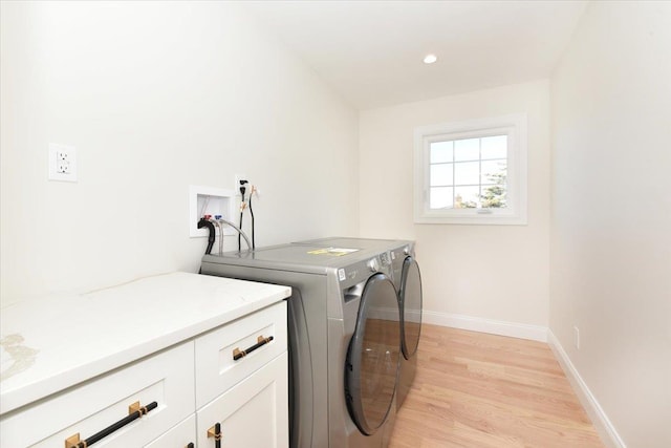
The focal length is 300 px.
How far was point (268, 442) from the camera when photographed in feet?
3.14

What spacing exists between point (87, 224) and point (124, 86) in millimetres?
541

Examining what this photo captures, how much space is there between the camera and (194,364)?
704mm

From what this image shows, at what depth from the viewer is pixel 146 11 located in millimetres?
1220

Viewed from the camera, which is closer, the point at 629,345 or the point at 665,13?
the point at 665,13

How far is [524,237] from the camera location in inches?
105

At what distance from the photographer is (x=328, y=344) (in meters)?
1.04

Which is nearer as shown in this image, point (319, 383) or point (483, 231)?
point (319, 383)

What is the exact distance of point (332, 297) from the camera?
103 centimetres

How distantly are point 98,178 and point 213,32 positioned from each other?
959 mm

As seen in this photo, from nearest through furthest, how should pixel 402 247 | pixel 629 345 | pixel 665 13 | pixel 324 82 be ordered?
pixel 665 13, pixel 629 345, pixel 402 247, pixel 324 82

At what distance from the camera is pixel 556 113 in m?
2.34

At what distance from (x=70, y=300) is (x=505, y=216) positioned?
118 inches

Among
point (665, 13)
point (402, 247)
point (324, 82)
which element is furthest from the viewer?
point (324, 82)

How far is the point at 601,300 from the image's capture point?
59.2 inches

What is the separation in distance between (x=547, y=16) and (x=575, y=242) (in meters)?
1.39

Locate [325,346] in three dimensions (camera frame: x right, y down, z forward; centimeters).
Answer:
(-4, 43, 105)

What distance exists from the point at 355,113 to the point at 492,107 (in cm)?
133

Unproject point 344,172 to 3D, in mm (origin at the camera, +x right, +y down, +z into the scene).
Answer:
(89, -511, 2967)

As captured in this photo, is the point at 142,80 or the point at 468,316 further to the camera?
the point at 468,316

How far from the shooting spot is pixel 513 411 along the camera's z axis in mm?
1691

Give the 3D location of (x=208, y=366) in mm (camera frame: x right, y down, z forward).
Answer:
(-316, 354, 740)

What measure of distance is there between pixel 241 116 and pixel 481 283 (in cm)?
253
